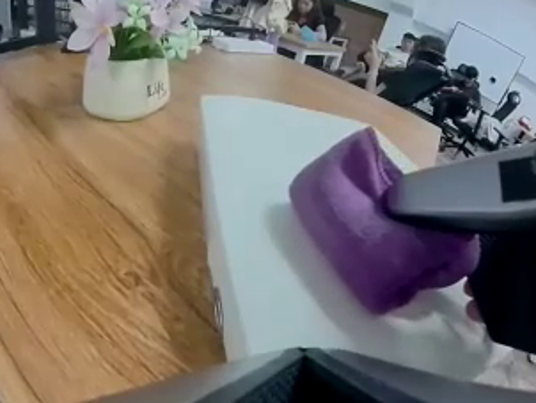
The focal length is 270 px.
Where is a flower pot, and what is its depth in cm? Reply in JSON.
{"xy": [126, 77], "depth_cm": 27.7}
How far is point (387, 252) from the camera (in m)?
0.12
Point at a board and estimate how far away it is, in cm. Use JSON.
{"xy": [258, 199], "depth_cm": 17.8}
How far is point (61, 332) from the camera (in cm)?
12.7
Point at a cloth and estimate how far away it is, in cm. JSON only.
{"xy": [364, 226], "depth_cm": 13.0}
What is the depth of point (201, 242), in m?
0.21
